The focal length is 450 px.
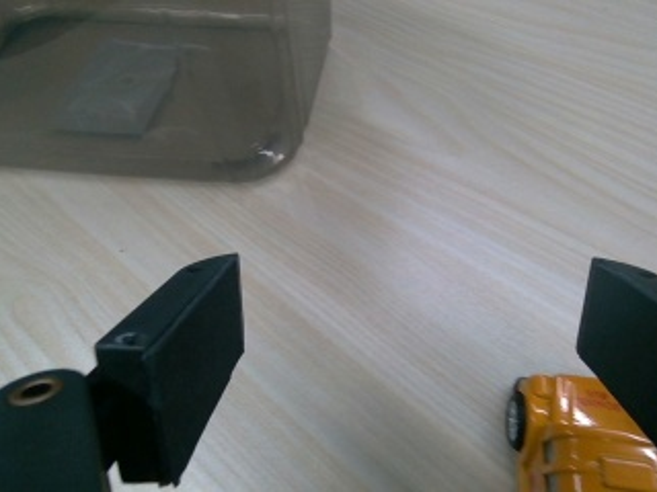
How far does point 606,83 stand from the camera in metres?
0.214

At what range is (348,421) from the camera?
14.4 cm

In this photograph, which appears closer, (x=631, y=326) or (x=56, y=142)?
(x=631, y=326)

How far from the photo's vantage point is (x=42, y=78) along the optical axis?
24.8 centimetres

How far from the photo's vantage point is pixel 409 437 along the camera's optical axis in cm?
13.9

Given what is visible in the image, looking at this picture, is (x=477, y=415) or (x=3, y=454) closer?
(x=3, y=454)

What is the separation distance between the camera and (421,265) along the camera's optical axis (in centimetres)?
17.1

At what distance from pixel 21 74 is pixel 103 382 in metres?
0.252

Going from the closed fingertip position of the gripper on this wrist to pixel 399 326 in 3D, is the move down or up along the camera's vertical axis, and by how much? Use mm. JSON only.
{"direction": "down", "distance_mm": 21}

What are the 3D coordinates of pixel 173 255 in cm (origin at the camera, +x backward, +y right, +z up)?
(-18.3, -6.1, -0.4)

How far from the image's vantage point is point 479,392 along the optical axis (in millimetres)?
144

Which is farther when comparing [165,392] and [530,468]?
[530,468]

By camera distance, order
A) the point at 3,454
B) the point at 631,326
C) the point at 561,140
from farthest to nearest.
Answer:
the point at 561,140, the point at 631,326, the point at 3,454

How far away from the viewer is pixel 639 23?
0.777 ft

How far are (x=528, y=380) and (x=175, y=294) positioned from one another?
106 mm

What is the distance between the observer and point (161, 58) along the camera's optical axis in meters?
0.250

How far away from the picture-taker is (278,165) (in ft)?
0.667

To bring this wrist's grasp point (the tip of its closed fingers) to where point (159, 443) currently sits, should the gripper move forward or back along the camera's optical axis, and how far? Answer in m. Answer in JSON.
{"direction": "back", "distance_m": 0.044}

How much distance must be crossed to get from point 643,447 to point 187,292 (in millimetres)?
117

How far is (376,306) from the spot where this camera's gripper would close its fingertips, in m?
0.054

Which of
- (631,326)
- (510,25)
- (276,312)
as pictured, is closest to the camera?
(631,326)

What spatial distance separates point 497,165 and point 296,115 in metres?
0.098

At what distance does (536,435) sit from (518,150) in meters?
0.127

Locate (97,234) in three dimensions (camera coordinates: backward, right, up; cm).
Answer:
(-19.2, -9.5, 0.5)

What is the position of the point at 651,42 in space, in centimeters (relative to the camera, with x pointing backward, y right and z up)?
(-22.8, 17.7, 11.2)

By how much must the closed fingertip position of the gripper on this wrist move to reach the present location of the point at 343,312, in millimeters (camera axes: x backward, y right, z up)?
(-53, -13, -16)

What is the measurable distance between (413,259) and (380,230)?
0.018 metres
